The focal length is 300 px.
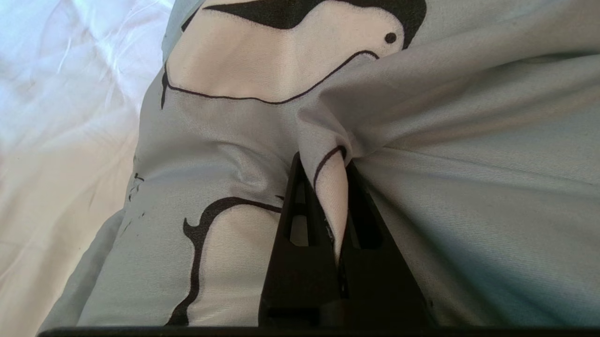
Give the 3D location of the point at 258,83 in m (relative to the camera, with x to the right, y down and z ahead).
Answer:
(-0.018, -0.036, 0.126)

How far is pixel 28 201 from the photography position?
0.723 ft

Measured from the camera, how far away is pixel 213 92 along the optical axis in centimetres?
12.7

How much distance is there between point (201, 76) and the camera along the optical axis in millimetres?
127

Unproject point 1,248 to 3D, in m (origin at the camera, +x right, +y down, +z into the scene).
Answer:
(-0.205, 0.054, 0.204)

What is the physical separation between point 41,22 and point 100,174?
0.211 meters

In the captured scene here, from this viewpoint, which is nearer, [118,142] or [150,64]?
[118,142]

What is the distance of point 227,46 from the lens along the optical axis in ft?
0.409

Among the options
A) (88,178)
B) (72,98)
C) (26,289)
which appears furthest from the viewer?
(72,98)

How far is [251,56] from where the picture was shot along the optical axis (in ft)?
0.410

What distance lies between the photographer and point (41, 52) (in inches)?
11.51

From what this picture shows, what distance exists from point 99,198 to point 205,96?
0.512 ft

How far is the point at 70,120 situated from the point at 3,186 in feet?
0.225

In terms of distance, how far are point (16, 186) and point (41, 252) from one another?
6.2 cm

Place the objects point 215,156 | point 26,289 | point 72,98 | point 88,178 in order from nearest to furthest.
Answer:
1. point 215,156
2. point 26,289
3. point 88,178
4. point 72,98

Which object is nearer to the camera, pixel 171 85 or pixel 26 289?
pixel 171 85

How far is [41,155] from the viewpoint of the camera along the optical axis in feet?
0.782

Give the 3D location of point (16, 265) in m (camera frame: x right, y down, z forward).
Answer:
(-0.192, 0.065, 0.200)

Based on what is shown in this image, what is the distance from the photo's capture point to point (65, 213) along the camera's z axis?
217 mm

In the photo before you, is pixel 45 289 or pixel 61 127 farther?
pixel 61 127

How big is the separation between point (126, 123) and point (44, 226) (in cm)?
9.7

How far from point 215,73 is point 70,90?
0.230 m

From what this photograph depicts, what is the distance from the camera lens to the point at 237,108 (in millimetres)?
125
